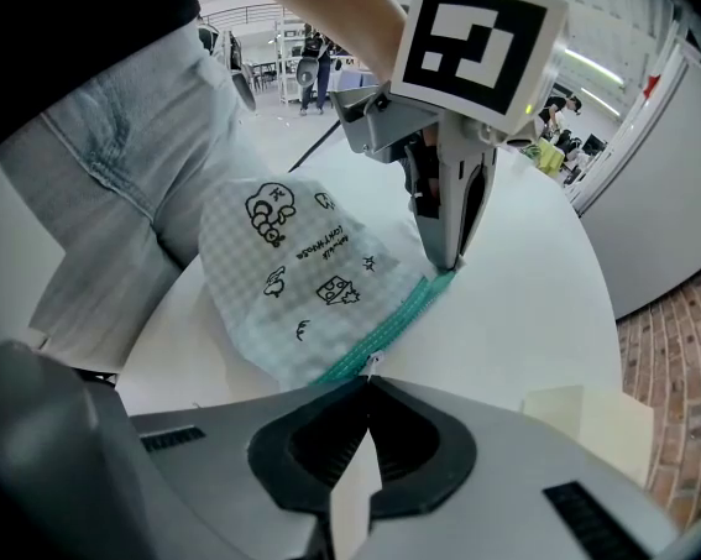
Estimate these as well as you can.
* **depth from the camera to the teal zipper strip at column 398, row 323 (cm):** 12.8
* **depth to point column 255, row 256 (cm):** 12.7
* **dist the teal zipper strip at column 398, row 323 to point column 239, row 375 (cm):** 12.6
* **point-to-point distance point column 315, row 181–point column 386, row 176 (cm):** 15.7
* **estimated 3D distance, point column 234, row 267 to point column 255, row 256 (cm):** 1.7
